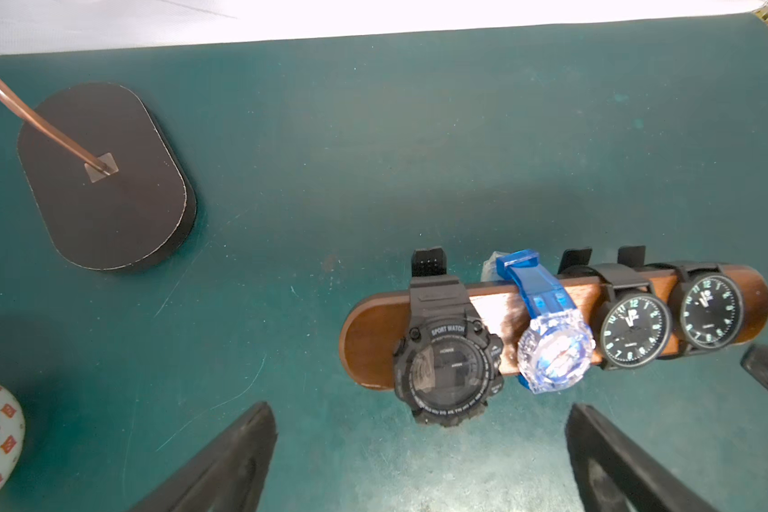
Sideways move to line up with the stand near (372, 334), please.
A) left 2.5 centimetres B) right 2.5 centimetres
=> A
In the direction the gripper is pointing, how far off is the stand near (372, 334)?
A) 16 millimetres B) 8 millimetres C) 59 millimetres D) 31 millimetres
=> C
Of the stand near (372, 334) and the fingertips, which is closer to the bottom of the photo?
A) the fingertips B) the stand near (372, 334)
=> A
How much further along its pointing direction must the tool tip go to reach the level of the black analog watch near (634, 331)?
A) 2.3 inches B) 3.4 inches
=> A
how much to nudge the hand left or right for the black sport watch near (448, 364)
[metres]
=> right 0.012 metres
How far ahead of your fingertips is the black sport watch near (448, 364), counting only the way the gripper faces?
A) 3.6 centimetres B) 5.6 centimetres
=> A
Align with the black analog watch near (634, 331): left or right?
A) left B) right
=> B
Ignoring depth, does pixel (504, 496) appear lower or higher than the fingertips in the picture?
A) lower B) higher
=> A
